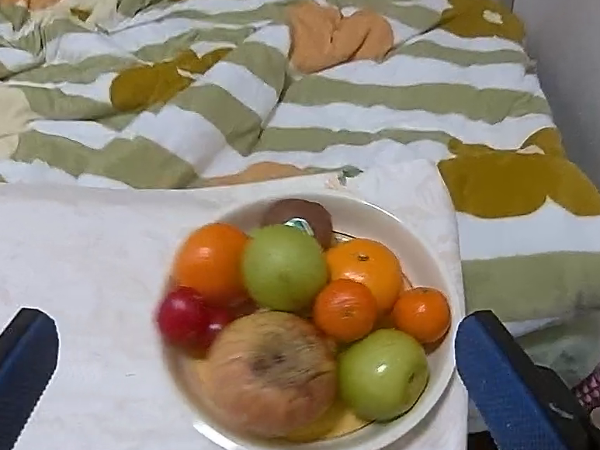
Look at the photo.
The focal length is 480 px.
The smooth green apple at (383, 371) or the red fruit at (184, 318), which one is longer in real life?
the smooth green apple
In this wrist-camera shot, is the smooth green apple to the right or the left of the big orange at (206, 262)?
right
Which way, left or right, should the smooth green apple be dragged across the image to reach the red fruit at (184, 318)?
left
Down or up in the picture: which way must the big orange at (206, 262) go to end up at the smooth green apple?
down
